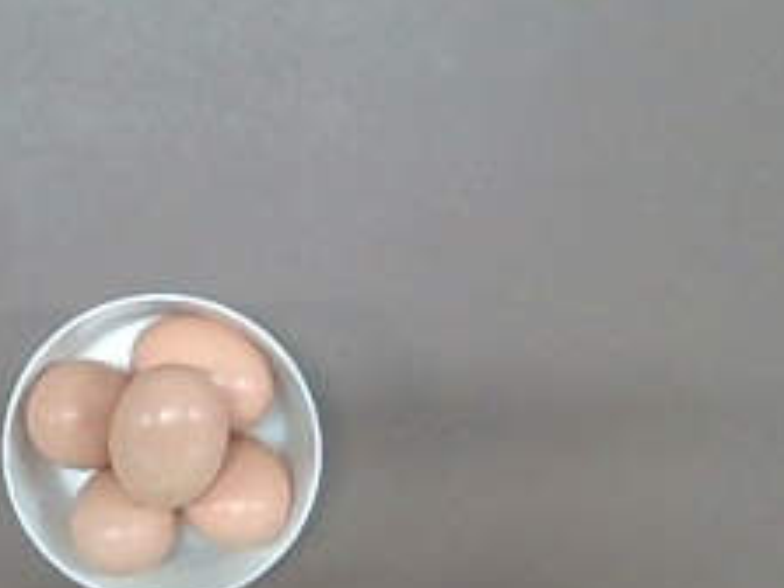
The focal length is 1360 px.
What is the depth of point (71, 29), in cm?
52.6
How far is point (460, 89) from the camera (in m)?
0.529
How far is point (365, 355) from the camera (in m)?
0.548
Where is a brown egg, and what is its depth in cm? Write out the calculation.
Pixel: (183, 341)
Opposite edges: (147, 326), (271, 399)
Size in pixels = sqrt((271 - 147)^2 + (399 - 326)^2) = 144 px
Real size: about 5.4 cm
Distance = focal length * real size / size in pixels = 1360 * 5.4 / 144 = 51.0 cm
